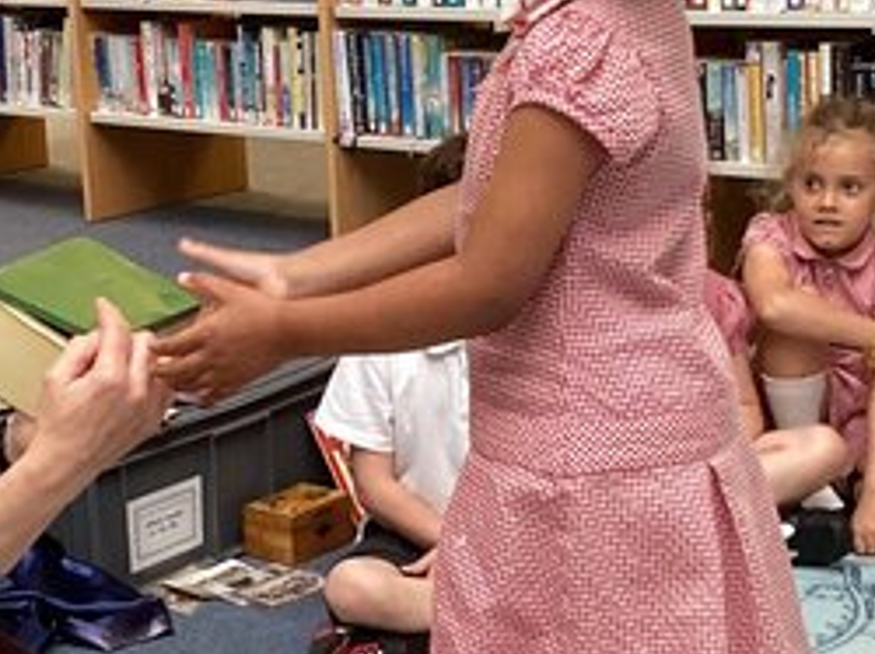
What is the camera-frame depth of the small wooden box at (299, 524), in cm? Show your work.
Edges: (242, 548), (352, 503)
Real span across the view ≈ 20.5 cm
Apparent span = √((352 - 242)² + (548 - 503)²) = 119 px
Focal length ≈ 2020 px
Distance from the camera = focal length × real span / apparent span = 2020 × 20.5 / 119 = 348.0 cm
